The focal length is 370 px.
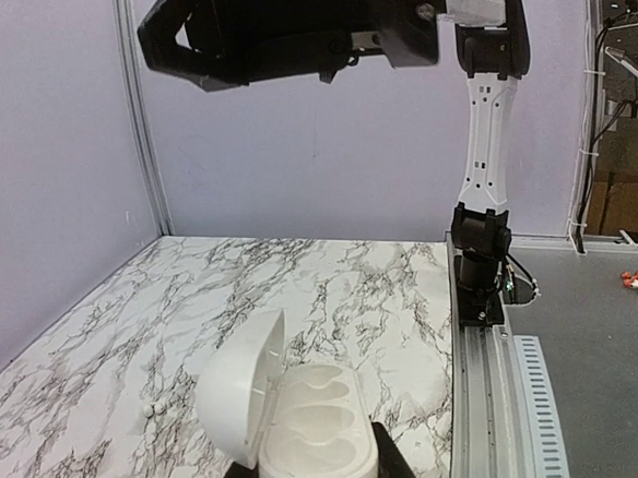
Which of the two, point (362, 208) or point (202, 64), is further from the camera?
point (362, 208)

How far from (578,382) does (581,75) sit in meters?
0.550

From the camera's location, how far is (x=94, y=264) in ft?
2.388

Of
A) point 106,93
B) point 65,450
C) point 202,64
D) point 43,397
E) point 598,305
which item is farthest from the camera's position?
point 106,93

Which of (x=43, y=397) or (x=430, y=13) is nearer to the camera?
(x=430, y=13)

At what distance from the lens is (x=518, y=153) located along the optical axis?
0.641m

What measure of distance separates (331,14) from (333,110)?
59.1 cm

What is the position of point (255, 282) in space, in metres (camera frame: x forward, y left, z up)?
(0.660, 0.116, -0.078)

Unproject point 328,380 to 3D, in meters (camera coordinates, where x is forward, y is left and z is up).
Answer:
(0.089, -0.002, -0.036)

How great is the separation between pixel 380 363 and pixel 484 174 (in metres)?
0.285

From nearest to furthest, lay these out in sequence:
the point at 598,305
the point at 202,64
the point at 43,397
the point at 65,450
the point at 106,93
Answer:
the point at 202,64
the point at 65,450
the point at 43,397
the point at 598,305
the point at 106,93

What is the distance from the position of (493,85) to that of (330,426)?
46.7 cm

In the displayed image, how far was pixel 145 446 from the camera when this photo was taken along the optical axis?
0.347m

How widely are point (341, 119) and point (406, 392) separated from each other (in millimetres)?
534

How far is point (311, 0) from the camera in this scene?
146mm

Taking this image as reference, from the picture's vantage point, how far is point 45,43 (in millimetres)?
533

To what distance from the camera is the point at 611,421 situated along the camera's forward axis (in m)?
0.294

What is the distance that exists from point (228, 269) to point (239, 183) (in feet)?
0.769

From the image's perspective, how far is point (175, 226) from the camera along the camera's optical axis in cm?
96.7

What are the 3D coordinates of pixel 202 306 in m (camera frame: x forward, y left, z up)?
(0.603, 0.199, -0.114)

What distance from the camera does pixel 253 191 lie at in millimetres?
849

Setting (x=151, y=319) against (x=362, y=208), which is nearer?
(x=151, y=319)

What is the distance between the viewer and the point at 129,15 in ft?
2.354
